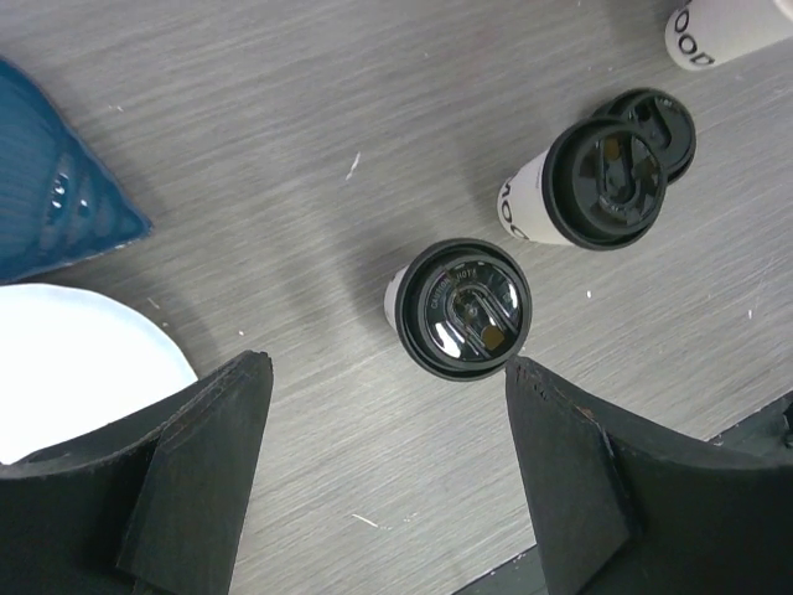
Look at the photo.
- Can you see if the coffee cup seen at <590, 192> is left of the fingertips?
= No.
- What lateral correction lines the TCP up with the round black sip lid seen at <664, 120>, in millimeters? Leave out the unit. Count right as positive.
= 230
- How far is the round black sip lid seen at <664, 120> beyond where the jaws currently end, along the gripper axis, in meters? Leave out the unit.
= 0.291
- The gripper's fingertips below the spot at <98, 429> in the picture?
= No.
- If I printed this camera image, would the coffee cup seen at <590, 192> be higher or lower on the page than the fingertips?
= Higher.
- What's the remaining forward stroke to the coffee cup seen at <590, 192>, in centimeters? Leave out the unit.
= 16.4
